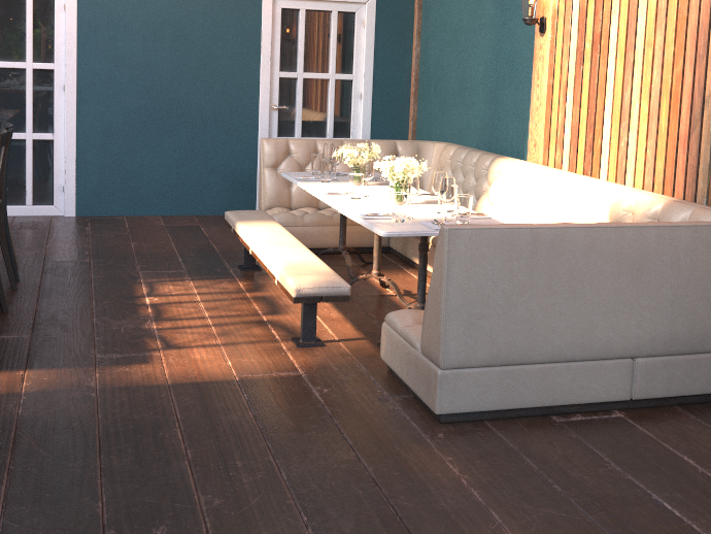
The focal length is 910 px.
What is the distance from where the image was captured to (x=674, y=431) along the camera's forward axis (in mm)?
4040

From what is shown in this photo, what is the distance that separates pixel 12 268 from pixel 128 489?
3140 millimetres

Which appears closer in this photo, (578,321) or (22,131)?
(578,321)

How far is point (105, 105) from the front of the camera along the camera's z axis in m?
8.29

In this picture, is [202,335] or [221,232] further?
[221,232]

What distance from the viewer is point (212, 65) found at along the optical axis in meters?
8.48

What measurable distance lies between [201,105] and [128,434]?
529 cm

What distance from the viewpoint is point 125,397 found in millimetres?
4145

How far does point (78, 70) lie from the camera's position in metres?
8.15

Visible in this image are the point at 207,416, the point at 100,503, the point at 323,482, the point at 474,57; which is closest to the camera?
the point at 100,503

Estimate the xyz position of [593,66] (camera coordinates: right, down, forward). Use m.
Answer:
(1.55, -1.30, 5.84)

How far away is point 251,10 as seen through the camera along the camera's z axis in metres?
8.46

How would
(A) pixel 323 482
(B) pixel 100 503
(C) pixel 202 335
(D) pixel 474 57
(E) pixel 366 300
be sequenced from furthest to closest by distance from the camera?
1. (D) pixel 474 57
2. (E) pixel 366 300
3. (C) pixel 202 335
4. (A) pixel 323 482
5. (B) pixel 100 503

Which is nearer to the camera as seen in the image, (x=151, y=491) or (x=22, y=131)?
(x=151, y=491)

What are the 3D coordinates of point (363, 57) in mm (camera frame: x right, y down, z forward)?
(78, -2082, 8908)

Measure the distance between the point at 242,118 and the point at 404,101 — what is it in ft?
5.44

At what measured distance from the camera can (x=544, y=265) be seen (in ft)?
13.0

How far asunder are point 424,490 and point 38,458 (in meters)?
1.44

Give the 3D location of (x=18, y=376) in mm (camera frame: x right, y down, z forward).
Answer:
(-1577, 508, 4335)

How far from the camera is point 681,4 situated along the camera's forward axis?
16.2ft

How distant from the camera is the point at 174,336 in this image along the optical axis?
5032 mm

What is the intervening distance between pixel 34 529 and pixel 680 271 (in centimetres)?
287

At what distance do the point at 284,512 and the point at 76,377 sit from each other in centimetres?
161
